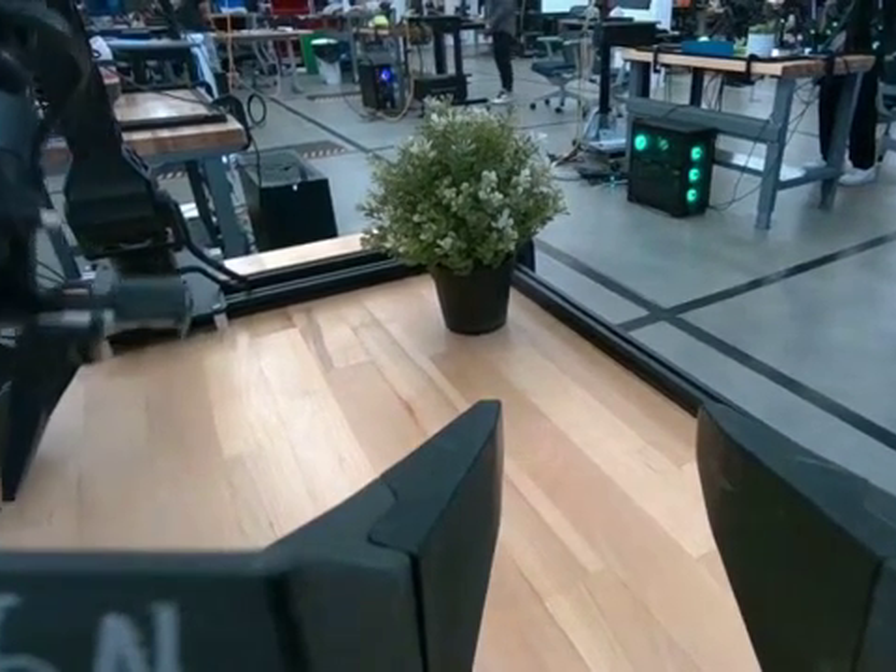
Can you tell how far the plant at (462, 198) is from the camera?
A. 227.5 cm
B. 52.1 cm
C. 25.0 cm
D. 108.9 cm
B
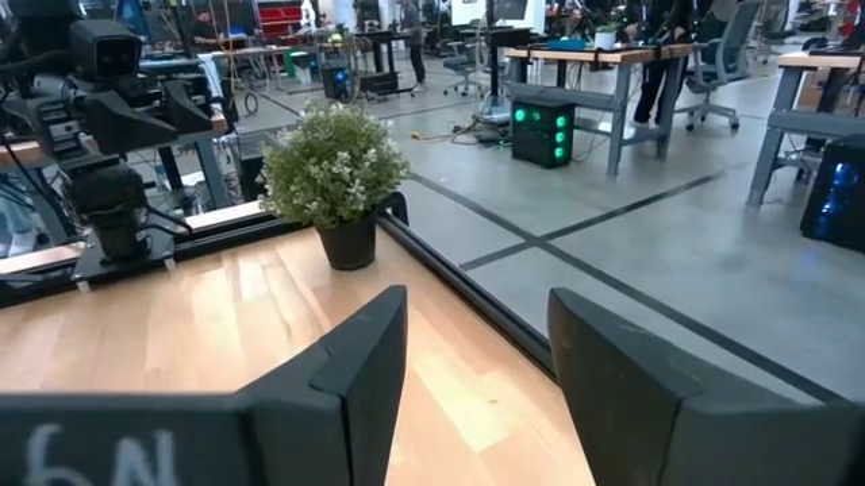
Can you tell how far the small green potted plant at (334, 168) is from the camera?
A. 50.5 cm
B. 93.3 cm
A
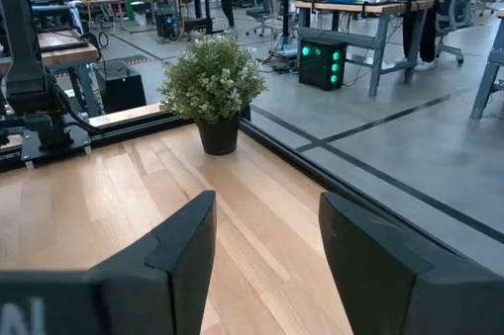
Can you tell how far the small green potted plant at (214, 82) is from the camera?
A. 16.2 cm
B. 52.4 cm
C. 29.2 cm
B
